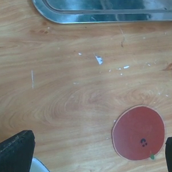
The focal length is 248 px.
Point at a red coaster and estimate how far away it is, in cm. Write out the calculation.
Position in the image: (139, 132)
Edge pixels: (138, 105), (138, 160)
Span in pixels = 160 - 105 = 55 px
Real span ~ 7.9 cm
Distance from the camera = focal length * real span / span in pixels = 248 * 7.9 / 55 = 35.6 cm
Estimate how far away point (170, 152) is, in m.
0.137
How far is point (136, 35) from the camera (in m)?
0.361
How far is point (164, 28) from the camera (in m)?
0.379
